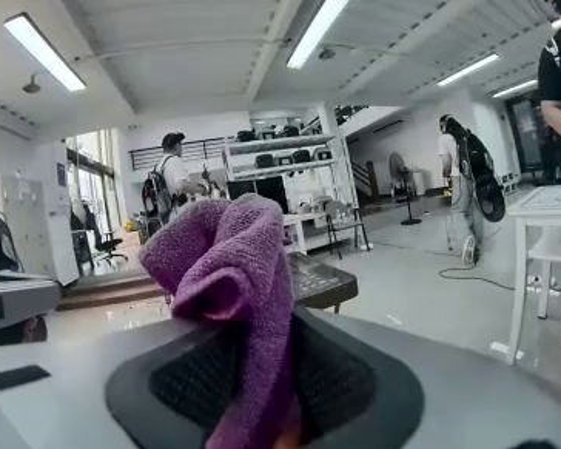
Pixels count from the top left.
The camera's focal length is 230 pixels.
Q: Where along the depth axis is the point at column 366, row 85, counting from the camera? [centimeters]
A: Its depth is about 392.0 cm.
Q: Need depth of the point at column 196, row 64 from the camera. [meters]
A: Roughly 2.500 m.
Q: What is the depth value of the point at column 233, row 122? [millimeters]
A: It's 4500 mm away.
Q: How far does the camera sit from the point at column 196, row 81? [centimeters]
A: Roughly 292.9 cm.
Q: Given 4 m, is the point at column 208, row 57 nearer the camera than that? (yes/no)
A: Yes
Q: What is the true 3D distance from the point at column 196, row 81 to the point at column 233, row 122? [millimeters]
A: About 1593 mm apart.
